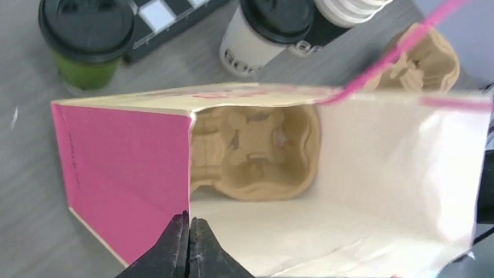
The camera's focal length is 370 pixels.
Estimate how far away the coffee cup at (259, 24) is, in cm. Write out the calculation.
True size: about 8.0 cm
Endpoints: (234, 14), (299, 41)
Size in the image = sqrt((299 - 234)^2 + (41 - 14)^2) = 70 px
Distance = focal length * true size / size in the image = 370 * 8.0 / 70 = 42.3 cm
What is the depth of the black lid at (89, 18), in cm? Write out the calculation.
True size: about 8.4 cm
Endpoints: (39, 13), (134, 24)
Size in the image = sqrt((134 - 39)^2 + (24 - 13)^2) = 96 px
Distance = focal length * true size / size in the image = 370 * 8.4 / 96 = 32.4 cm
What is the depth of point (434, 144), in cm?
25.0
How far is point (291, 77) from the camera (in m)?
0.540
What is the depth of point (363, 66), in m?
0.588
